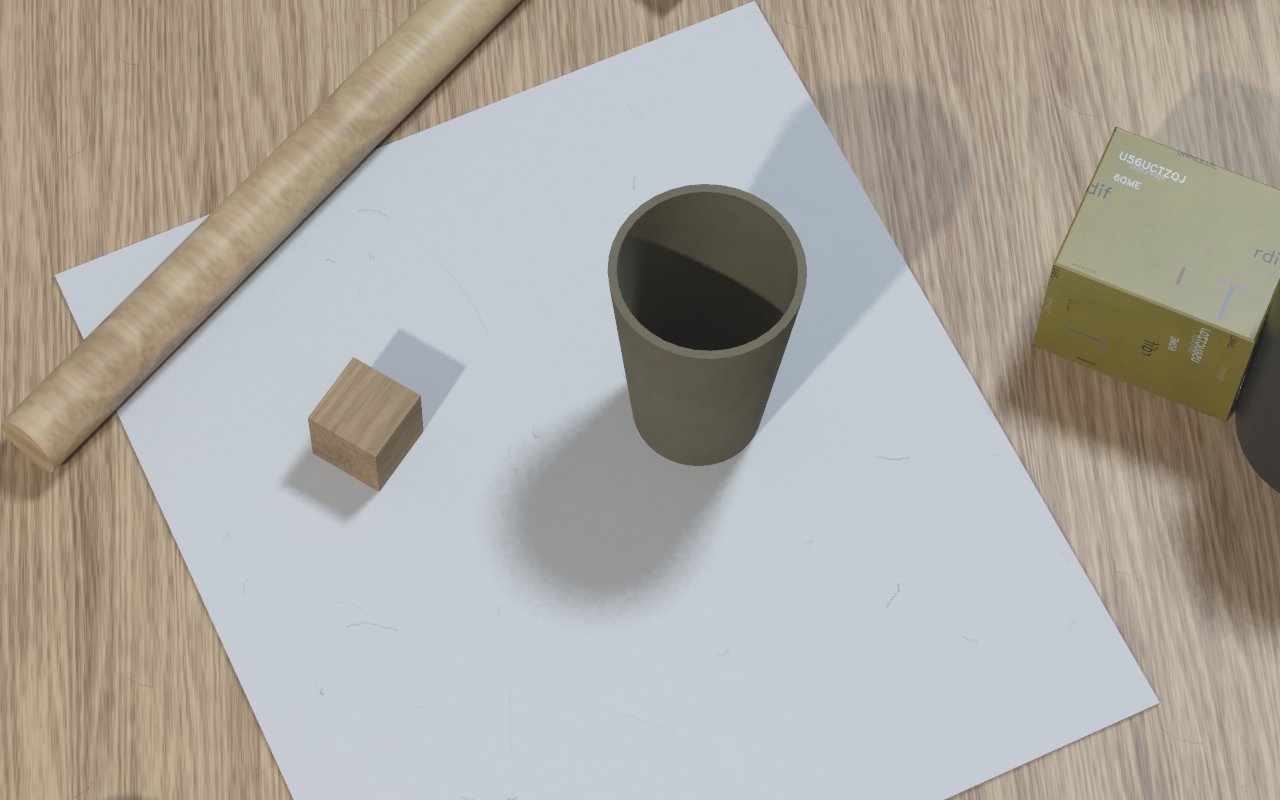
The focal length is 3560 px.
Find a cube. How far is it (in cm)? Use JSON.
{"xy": [366, 424], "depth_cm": 123.0}
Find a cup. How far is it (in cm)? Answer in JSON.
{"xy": [707, 300], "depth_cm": 124.5}
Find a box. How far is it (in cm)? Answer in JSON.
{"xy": [1165, 274], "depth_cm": 122.6}
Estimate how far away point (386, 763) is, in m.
1.204
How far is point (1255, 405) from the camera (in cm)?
123.9
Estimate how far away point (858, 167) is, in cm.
131.5
